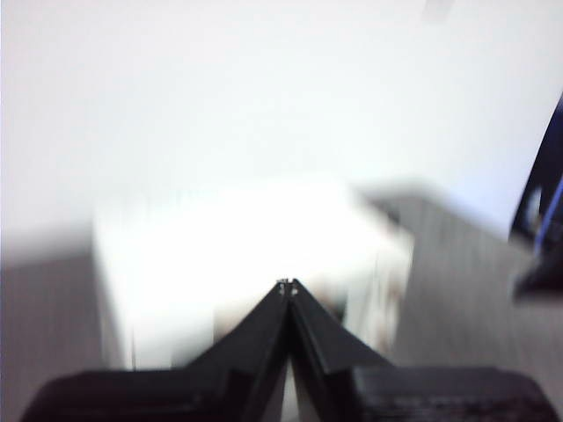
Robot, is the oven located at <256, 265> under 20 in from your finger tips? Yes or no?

Yes

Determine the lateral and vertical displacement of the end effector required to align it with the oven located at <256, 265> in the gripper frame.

1.4 in left and 5.3 in down

